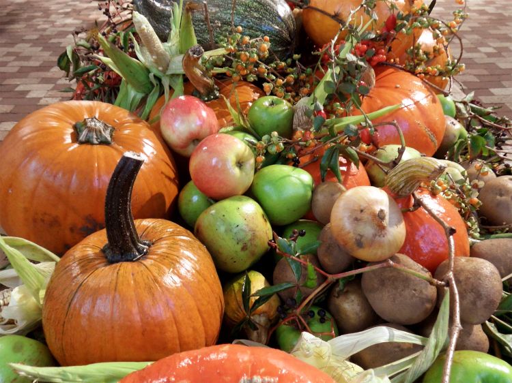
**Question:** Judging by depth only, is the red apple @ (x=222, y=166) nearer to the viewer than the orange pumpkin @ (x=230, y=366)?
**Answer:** No

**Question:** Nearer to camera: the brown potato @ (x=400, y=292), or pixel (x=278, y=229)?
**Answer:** The brown potato @ (x=400, y=292)

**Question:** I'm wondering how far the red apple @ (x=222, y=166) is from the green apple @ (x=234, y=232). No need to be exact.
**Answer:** 81mm

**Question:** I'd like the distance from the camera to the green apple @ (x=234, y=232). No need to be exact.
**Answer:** 776mm

